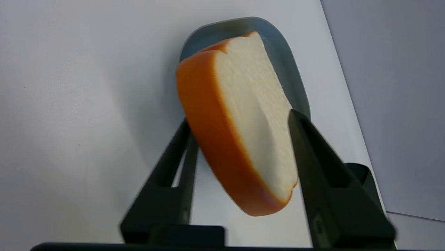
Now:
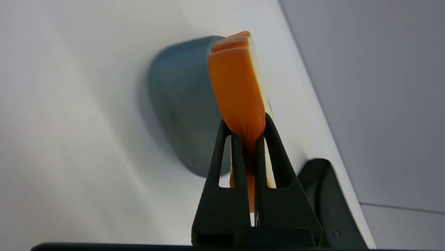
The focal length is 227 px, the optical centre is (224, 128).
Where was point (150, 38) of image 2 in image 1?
[181, 17]
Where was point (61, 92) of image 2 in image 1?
[80, 75]
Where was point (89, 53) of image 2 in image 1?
[113, 30]
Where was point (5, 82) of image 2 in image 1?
[12, 58]
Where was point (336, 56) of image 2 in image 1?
[378, 51]
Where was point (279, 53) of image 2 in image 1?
[311, 45]
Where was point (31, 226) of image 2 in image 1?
[41, 242]
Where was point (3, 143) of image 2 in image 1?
[9, 136]
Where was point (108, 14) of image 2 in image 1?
out of view
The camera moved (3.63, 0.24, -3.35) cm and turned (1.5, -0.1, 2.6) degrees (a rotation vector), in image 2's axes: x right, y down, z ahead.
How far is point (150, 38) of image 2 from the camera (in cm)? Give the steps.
In image 1: (181, 17)
Lens distortion: small
Without the rotation = (181, 17) rotated by (-1.5, 0.1, -2.6) degrees = (177, 26)
Parallax in x = 177 - 150 = 27 px
Pixels from centre = 177 - 224 = -47 px
Depth = (focal length * move right - pixels from centre * move ahead) / parallax = (227 * 3.63 - (-47) * (-3.35)) / 27 = (824.01 - 157.45) / 27 = 666.56 / 27 = 24.7 cm
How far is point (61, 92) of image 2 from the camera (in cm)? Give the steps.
In image 1: (80, 75)
Lens distortion: small
Without the rotation = (80, 75) rotated by (-1.5, 0.1, -2.6) degrees = (79, 88)
Parallax in x = 79 - 61 = 18 px
Pixels from centre = 79 - 224 = -145 px
Depth = (focal length * move right - pixels from centre * move ahead) / parallax = (227 * 3.63 - (-145) * (-3.35)) / 18 = (824.01 - 485.75) / 18 = 338.26 / 18 = 18.8 cm
